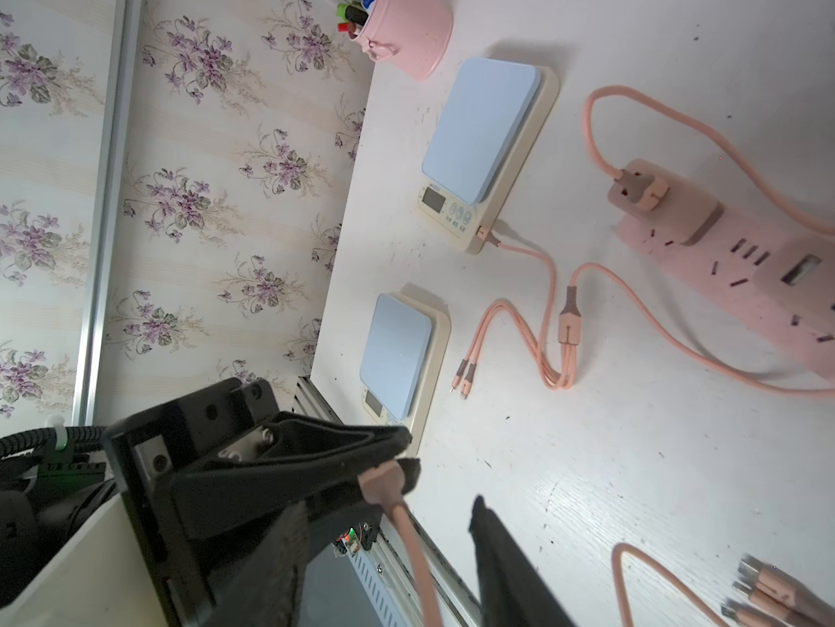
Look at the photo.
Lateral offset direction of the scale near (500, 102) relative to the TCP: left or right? right
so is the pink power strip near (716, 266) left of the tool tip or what no
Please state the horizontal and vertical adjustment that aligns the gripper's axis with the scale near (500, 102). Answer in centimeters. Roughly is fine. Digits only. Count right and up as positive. 11, 11
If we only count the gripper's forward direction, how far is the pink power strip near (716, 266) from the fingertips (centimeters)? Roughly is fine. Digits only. 14
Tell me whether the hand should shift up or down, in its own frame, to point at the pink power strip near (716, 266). up
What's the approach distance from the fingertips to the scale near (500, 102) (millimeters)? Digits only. 348
